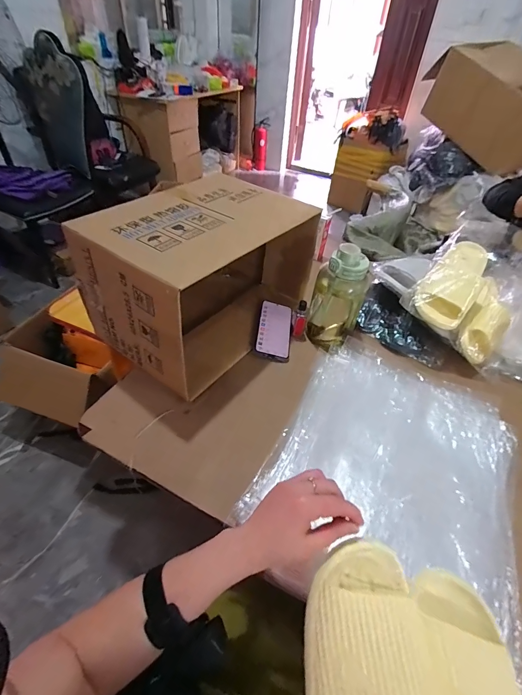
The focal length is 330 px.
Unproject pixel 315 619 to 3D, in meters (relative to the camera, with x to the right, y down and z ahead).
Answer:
(0.054, 0.273, 0.336)

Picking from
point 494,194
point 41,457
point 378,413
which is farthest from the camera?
point 41,457

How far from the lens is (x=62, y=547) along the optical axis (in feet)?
3.479

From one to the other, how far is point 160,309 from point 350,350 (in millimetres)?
384

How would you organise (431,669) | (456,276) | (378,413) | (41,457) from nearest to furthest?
(431,669) < (378,413) < (456,276) < (41,457)

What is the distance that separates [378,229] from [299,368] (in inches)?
28.67

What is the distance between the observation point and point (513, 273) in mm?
902

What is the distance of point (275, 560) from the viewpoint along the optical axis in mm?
353

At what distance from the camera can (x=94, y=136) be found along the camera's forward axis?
2118 mm

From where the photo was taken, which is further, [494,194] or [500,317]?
[494,194]

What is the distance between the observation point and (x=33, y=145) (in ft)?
7.269

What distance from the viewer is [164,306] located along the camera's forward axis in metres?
0.499

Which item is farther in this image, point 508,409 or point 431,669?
point 508,409

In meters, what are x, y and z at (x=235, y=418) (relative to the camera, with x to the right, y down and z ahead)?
(-0.044, 0.124, 0.581)

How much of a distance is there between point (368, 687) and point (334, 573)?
0.290ft

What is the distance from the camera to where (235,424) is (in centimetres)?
57.1

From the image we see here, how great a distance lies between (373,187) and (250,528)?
4.934 ft

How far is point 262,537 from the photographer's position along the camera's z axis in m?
0.360

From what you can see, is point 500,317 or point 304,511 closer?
point 304,511

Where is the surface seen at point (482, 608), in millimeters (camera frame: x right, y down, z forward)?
(232, 274, 350)

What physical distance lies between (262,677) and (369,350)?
556 mm

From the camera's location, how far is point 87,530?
3.601 ft

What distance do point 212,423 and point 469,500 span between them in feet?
1.349
